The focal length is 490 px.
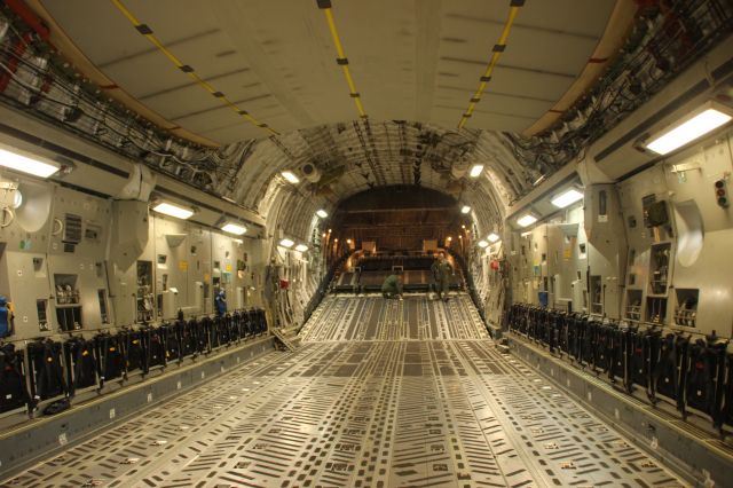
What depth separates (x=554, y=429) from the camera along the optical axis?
609 cm

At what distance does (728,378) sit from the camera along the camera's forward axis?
425 cm

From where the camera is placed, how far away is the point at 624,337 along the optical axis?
629 cm

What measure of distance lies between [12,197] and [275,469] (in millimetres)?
4419

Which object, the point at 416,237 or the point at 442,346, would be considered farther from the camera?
the point at 416,237

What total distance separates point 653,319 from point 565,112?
135 inches

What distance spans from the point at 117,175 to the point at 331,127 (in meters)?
7.17

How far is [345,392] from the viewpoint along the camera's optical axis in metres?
8.45

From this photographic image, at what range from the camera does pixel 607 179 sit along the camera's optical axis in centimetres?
716

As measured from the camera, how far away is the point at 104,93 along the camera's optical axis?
6734 mm

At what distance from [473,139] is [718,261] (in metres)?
7.99

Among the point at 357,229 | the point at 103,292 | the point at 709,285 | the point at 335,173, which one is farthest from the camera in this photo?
the point at 357,229

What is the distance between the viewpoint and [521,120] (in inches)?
307

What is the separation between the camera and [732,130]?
466cm

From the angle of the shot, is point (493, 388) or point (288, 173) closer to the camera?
point (493, 388)

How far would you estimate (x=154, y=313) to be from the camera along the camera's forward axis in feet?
28.9

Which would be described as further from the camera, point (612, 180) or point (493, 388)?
point (493, 388)

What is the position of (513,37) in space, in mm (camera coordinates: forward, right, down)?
(5098, 1545, -2170)

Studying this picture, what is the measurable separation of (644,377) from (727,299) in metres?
1.51

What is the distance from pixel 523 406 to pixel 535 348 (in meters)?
3.33

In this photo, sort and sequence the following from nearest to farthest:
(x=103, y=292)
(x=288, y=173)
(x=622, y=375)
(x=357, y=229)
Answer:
(x=622, y=375), (x=103, y=292), (x=288, y=173), (x=357, y=229)

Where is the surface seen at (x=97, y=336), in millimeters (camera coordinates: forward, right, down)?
(6879, -3805, 1306)

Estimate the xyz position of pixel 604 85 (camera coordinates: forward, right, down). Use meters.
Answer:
(6.55, 3.20, -2.14)
